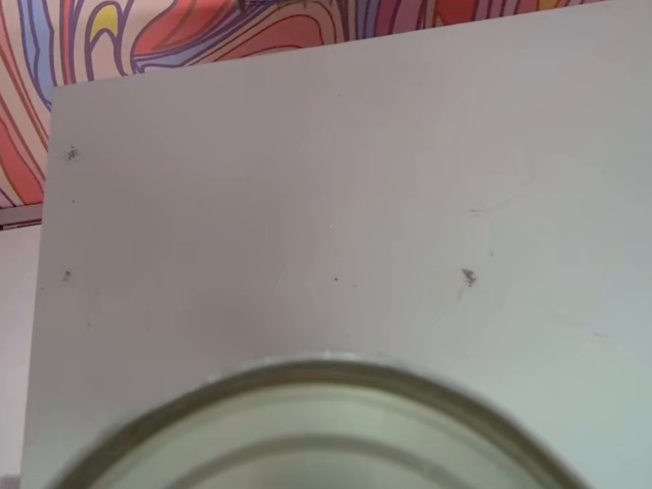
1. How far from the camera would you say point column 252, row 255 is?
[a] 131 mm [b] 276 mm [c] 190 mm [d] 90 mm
c
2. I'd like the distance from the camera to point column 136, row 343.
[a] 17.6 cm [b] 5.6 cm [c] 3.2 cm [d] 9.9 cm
a
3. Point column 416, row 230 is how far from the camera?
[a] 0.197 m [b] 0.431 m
a
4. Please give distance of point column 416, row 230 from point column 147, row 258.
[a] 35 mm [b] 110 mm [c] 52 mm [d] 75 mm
b
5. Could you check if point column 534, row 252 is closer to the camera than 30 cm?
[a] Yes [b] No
a
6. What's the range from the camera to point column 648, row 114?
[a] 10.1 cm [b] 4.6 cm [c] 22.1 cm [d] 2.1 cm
c
